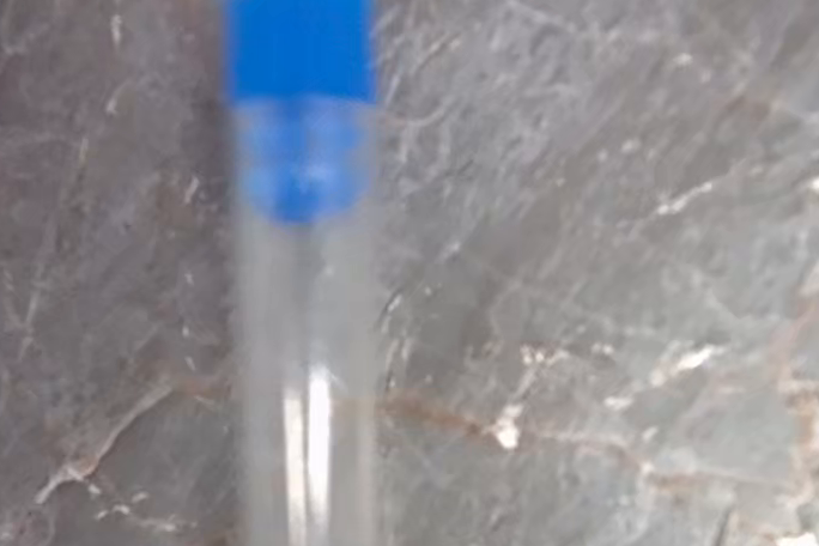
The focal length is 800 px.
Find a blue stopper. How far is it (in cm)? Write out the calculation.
Location: (293, 14)
Edges: (226, 37), (368, 37)
Apparent size = 368 - 226 = 142 px
Physical size ≈ 1.6 cm
Depth = focal length × physical size / apparent size = 800 × 1.6 / 142 = 9.0 cm
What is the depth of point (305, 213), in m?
0.09
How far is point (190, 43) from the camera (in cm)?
9.6
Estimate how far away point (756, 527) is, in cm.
8.6
